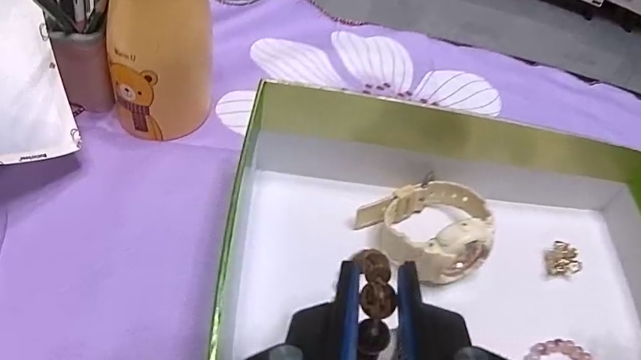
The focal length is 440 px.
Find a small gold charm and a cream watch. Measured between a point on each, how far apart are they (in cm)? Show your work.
Small gold charm: at (562, 258), depth ≈ 26.2 cm
Cream watch: at (455, 252), depth ≈ 22.1 cm
Gap across the image ≈ 8.2 cm
Depth gap = 26.2 − 22.1 = 4.1 cm
Total distance = √(gap across the image² + depth gap²) = √(8.2² + 4.1²) = 9.2 cm
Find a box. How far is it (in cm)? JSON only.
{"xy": [322, 153], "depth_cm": 25.5}
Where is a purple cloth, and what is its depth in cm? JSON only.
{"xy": [65, 284], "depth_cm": 18.1}
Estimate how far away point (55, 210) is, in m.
0.204
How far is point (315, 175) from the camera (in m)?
0.269
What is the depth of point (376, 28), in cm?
41.6
